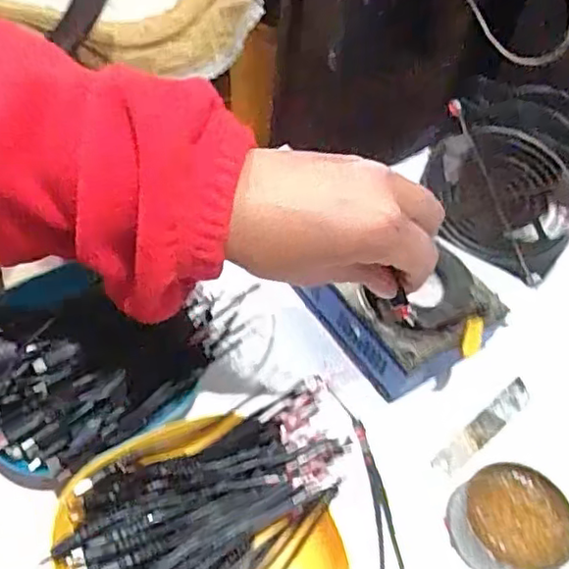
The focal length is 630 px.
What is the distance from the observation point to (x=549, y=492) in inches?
14.75

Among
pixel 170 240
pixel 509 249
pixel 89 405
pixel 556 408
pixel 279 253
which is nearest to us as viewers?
pixel 170 240

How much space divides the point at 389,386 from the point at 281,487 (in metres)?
0.110

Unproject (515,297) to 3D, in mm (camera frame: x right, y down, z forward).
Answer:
(177, 10, 495)

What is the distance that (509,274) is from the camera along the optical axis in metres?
0.501

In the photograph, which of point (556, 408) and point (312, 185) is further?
point (556, 408)

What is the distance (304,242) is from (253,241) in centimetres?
2.3

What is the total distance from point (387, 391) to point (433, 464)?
5.3 centimetres

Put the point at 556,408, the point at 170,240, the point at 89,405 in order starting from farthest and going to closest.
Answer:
the point at 556,408 > the point at 89,405 > the point at 170,240

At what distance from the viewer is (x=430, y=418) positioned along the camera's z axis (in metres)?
0.421

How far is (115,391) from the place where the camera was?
0.377 metres

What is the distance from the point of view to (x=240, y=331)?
40.2 centimetres

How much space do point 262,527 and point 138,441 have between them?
83 millimetres

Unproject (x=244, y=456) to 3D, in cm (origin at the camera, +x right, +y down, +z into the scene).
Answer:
(-2.2, 9.5, 34.6)

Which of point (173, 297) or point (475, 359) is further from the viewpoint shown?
point (475, 359)

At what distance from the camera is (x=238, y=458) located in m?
0.345

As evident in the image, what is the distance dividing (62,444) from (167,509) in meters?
0.075

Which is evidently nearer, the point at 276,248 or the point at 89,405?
the point at 276,248

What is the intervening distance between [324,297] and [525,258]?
0.563 ft

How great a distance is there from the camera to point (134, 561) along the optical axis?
0.305 metres

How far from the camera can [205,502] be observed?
1.080 feet

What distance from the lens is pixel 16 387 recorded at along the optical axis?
14.51 inches

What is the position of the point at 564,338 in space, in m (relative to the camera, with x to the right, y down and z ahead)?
(0.204, 0.040, 0.472)
